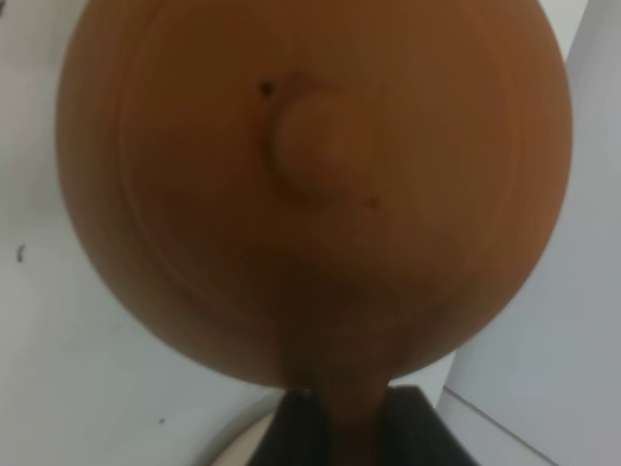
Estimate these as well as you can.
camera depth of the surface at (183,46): 106 mm.
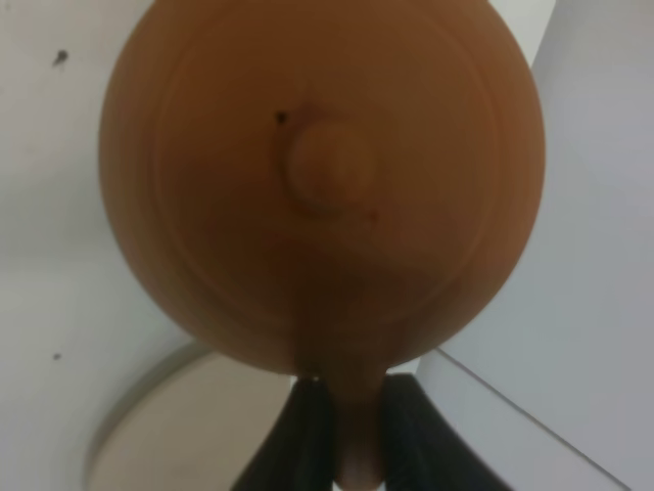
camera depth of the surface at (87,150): 188 mm.
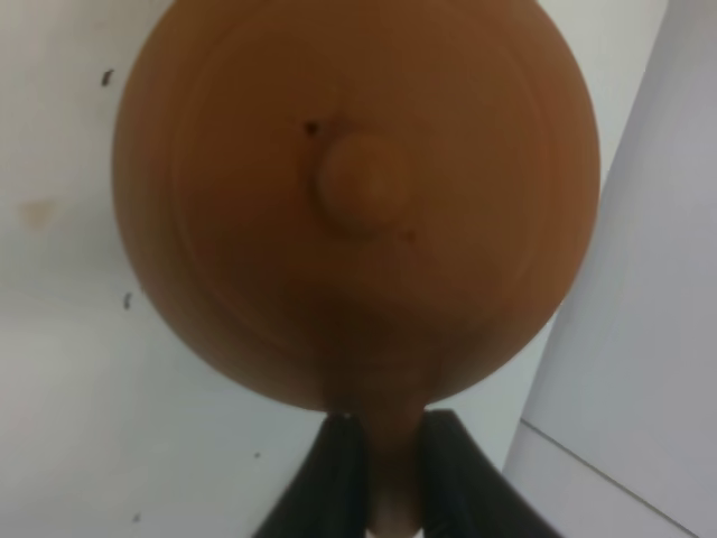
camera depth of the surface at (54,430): 216 mm.
